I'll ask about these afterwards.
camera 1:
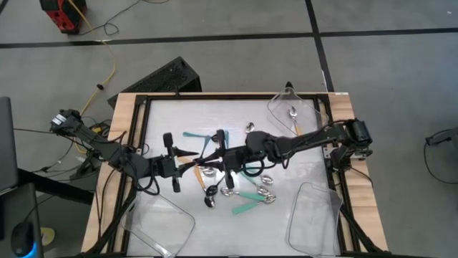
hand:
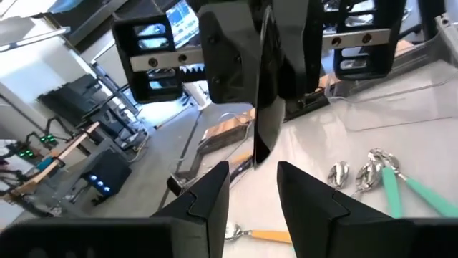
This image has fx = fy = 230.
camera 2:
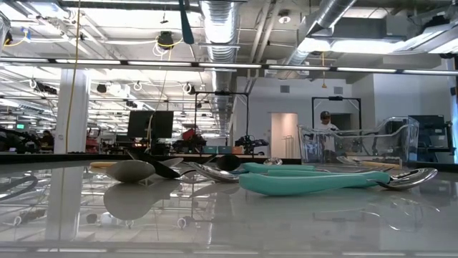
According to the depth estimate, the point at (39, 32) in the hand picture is fourteen feet from the camera.
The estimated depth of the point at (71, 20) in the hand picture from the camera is fifteen feet.
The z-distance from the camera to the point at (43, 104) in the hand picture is twelve feet.
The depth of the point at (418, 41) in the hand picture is two feet.
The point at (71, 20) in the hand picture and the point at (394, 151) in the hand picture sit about nineteen feet from each other.
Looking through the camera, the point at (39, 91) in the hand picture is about thirteen feet away.
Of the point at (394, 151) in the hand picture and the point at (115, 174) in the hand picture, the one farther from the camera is the point at (115, 174) in the hand picture.
